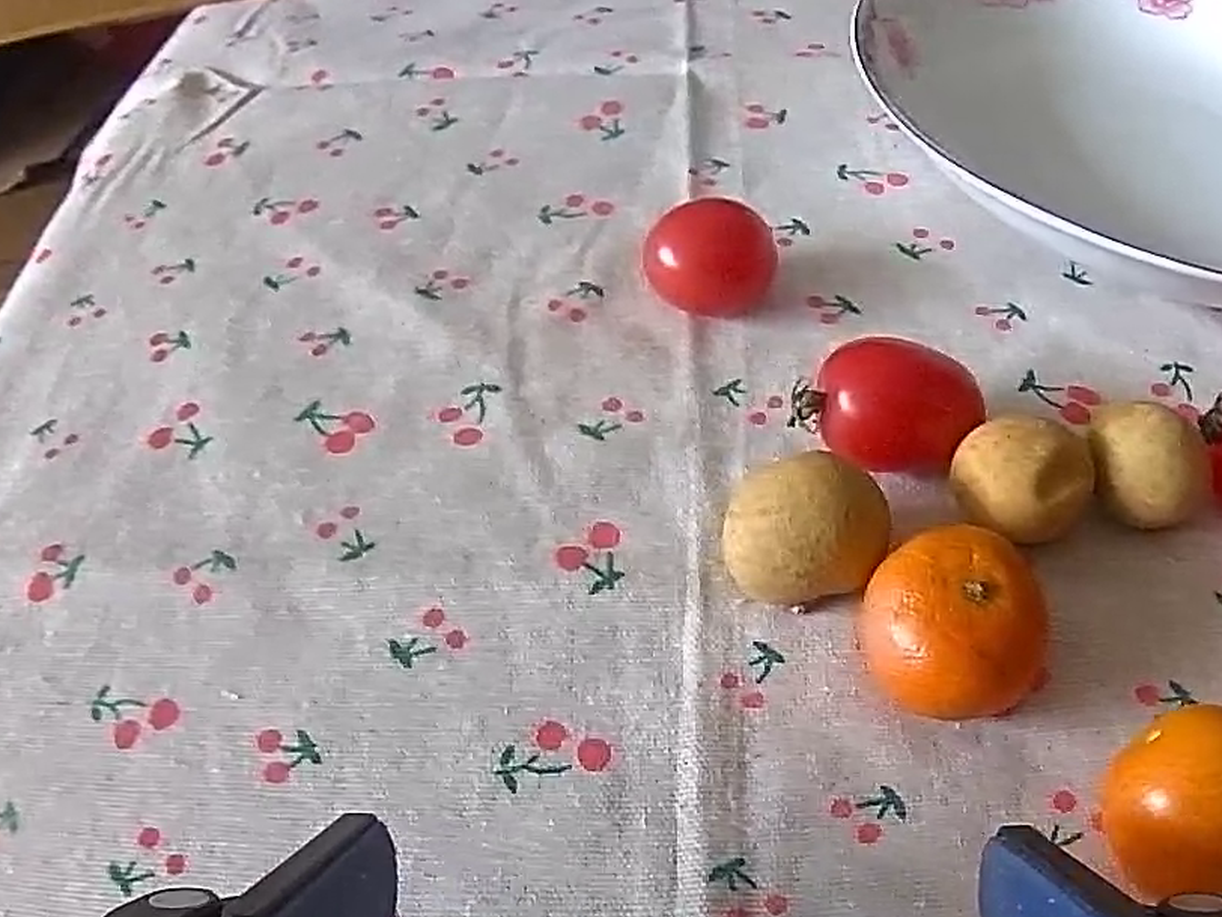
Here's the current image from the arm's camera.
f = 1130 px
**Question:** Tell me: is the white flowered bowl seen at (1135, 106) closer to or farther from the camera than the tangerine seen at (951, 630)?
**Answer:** farther

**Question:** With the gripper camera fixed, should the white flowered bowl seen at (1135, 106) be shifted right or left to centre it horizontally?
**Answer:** left

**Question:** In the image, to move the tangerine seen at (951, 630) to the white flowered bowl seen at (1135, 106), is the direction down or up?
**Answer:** up

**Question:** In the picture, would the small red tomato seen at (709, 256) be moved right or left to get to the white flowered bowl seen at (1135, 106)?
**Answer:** right

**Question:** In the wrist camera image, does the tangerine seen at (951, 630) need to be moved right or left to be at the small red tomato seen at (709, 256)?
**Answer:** left

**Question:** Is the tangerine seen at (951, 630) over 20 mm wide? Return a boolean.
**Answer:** True

